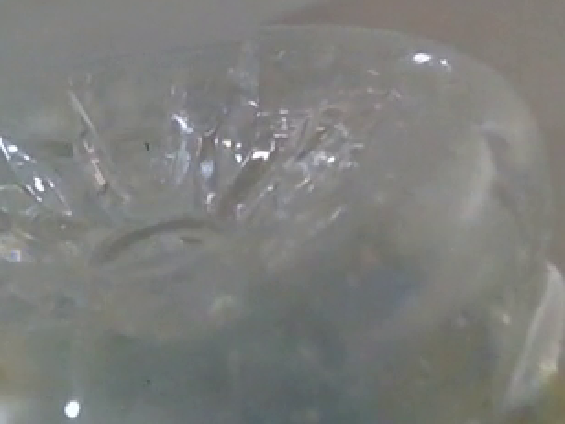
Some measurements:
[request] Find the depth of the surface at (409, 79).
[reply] 10.5cm
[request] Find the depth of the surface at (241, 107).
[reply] 9.5cm
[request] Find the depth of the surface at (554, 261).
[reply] 13.3cm
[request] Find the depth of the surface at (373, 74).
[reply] 10.2cm
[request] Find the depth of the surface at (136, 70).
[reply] 8.8cm
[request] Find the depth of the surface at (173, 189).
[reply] 9.2cm
